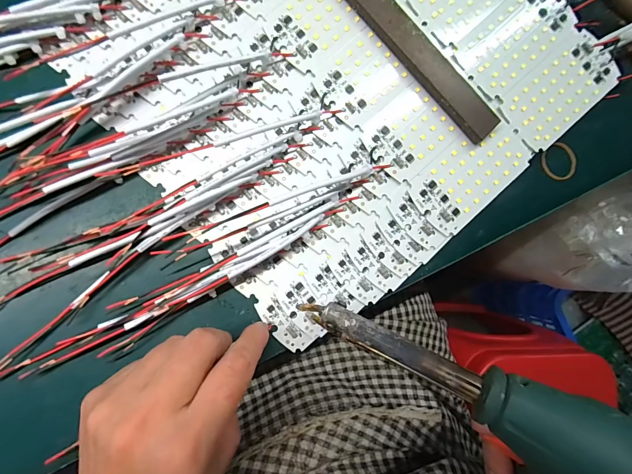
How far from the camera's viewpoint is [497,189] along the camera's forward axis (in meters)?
0.233

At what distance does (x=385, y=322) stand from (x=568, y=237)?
372 mm

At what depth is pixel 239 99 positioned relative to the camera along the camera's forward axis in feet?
0.740

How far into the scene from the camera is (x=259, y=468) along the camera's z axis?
25.2cm

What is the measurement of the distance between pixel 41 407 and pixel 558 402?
0.940 feet

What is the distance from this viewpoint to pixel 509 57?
0.762 ft

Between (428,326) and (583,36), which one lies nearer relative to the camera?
(583,36)

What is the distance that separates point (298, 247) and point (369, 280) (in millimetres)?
56

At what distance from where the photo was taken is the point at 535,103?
234 mm

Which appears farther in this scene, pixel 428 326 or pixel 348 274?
pixel 428 326

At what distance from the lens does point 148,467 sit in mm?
140

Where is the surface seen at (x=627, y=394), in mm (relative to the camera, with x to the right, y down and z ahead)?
(826, 418, 868)

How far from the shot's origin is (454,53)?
0.762ft

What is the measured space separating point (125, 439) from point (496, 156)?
27.2cm

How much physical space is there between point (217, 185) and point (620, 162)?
340 millimetres

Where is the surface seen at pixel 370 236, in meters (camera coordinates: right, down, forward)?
(0.038, -0.001, 0.233)

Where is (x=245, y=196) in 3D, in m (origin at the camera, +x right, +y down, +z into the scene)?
(-0.049, -0.029, 0.229)

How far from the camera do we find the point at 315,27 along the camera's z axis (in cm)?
22.4

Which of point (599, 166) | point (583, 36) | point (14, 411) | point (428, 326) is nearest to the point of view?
point (14, 411)

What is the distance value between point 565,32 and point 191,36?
26.4 centimetres

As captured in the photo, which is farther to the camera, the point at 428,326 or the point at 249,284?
the point at 428,326

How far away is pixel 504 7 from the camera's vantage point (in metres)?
0.232

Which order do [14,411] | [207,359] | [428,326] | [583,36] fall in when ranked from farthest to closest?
[428,326]
[583,36]
[14,411]
[207,359]
